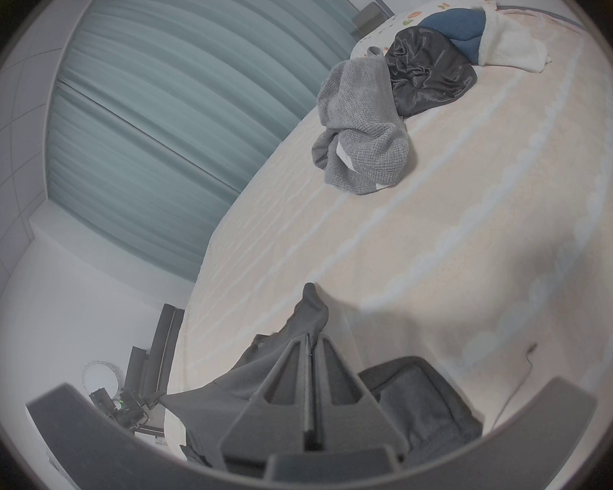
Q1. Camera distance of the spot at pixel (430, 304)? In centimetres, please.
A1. About 11.3 centimetres

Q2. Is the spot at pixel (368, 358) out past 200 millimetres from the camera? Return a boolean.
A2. False

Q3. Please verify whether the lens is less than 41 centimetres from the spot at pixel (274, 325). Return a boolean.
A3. True

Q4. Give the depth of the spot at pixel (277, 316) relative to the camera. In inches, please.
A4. About 9.5 inches

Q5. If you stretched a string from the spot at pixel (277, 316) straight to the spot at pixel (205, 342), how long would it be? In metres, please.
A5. About 0.347 metres

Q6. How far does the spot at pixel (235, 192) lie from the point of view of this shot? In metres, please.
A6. About 1.446 metres

